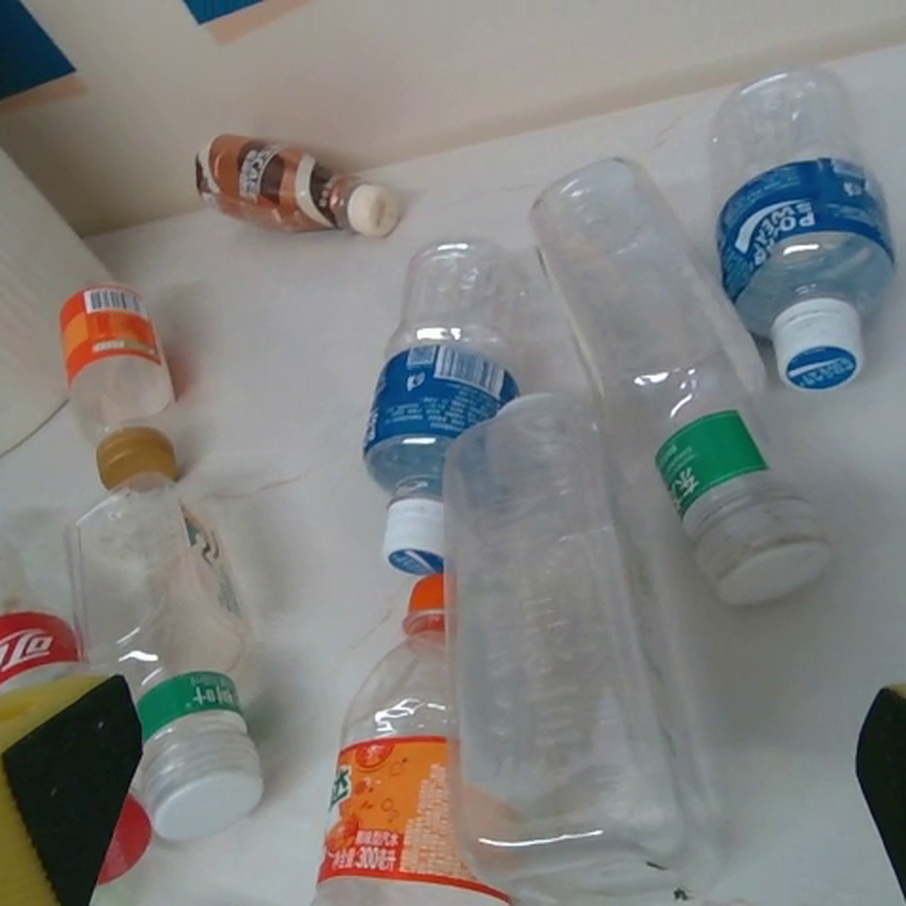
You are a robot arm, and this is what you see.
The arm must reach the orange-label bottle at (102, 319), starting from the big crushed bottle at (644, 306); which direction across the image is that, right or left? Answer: left
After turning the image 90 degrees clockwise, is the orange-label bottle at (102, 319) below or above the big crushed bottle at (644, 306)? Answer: above
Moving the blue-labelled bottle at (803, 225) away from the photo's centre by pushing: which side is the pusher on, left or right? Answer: left
